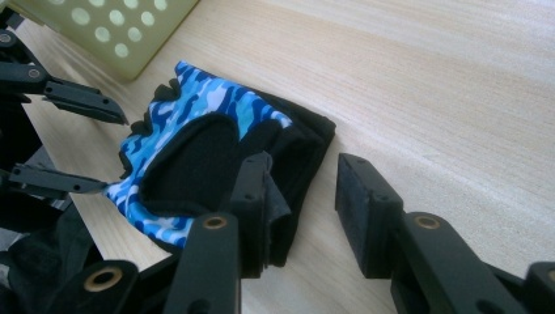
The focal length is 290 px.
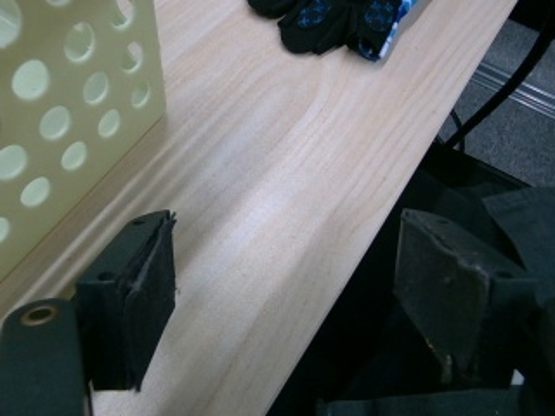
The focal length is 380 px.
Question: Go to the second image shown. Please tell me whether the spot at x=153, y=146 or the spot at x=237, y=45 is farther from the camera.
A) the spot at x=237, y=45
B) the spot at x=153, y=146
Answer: A

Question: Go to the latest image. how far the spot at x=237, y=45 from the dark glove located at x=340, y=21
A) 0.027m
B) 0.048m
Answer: B

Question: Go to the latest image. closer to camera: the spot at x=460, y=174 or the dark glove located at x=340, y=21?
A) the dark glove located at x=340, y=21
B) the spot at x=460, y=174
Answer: A

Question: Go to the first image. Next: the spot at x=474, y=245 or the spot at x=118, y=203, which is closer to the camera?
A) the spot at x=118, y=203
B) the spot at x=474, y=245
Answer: B

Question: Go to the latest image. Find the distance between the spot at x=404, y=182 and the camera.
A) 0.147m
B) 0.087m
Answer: A

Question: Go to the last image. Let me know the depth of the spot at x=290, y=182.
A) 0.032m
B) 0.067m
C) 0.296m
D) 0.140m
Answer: D

